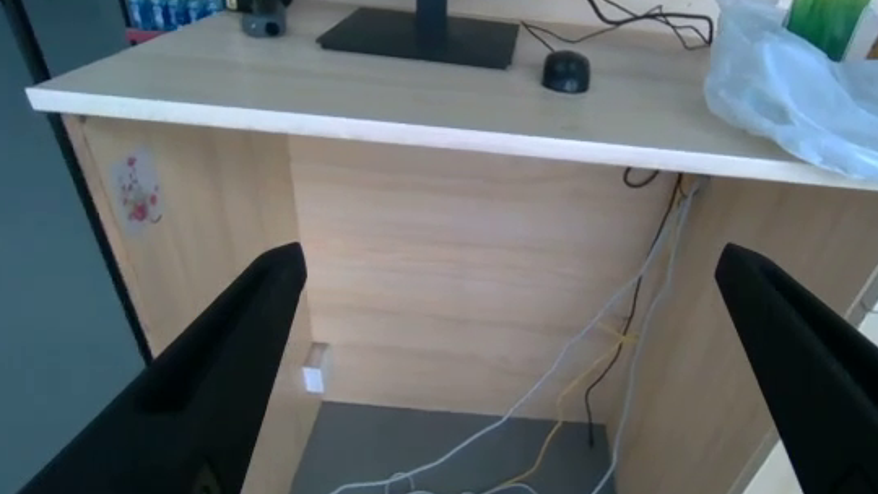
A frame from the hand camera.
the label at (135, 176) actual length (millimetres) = 85
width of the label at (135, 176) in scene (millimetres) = 53
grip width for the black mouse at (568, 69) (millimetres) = 47
